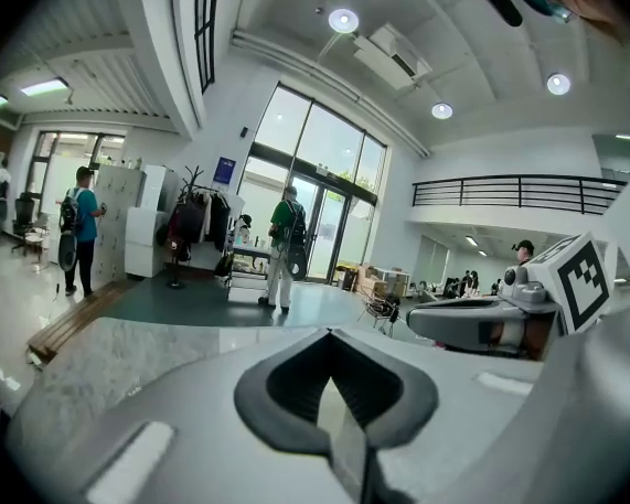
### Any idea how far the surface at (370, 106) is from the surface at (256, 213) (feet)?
12.5 feet

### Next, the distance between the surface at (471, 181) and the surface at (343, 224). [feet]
11.9 feet

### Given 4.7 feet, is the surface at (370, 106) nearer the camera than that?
no

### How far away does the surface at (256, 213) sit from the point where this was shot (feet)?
10.7 feet

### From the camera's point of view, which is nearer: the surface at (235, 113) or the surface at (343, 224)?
the surface at (235, 113)

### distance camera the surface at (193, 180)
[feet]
6.4 feet

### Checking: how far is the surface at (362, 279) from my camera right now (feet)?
12.9 feet

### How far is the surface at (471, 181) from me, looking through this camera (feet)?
10.0 feet

